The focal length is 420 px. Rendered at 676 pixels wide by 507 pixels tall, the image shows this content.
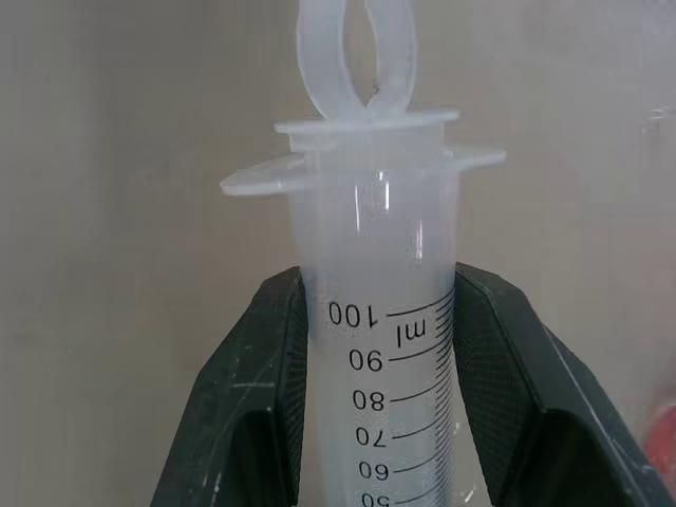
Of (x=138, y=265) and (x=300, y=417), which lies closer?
(x=300, y=417)

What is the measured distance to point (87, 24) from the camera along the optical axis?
3.71 inches

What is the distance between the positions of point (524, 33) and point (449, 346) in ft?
0.395

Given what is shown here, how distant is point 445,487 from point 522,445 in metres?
0.057

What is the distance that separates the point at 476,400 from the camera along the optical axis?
0.082 m

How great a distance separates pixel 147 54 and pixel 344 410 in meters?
0.095

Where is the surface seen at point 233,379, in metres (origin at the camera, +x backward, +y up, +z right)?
(-0.064, -0.019, -0.016)

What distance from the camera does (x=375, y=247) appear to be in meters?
0.082

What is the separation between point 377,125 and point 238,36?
5.2 centimetres

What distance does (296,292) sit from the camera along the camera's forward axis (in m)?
0.085

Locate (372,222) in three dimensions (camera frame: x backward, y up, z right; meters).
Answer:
(-0.081, 0.006, 0.007)

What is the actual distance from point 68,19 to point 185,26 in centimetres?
2.5

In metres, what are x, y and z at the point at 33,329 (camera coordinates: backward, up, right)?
(-0.095, -0.017, -0.069)

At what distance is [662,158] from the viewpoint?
19.5cm

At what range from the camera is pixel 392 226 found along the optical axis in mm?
81

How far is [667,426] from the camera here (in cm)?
21.9

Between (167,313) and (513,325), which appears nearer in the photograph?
(513,325)

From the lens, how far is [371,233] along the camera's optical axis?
81 mm

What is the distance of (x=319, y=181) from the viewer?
0.267 ft

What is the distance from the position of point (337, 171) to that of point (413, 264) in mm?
23

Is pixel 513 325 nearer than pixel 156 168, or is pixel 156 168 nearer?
pixel 513 325
